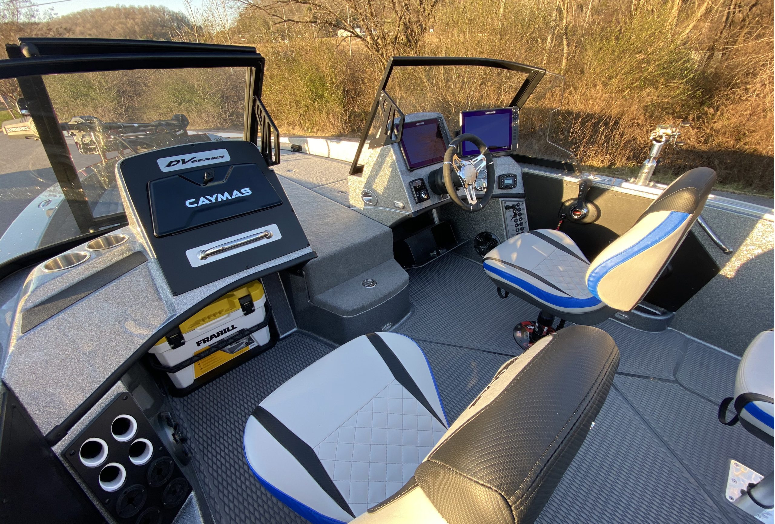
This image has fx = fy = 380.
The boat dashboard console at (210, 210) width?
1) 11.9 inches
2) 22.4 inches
2) 22.4 inches
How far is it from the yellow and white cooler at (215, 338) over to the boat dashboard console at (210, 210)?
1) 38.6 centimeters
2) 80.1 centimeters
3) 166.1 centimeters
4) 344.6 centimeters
1) 38.6 centimeters
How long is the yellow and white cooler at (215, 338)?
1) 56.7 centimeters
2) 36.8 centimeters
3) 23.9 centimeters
2) 36.8 centimeters
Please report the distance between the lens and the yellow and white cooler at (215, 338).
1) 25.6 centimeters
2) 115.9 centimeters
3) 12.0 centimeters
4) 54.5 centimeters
2) 115.9 centimeters
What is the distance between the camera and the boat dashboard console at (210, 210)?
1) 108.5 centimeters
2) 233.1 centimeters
1) 108.5 centimeters
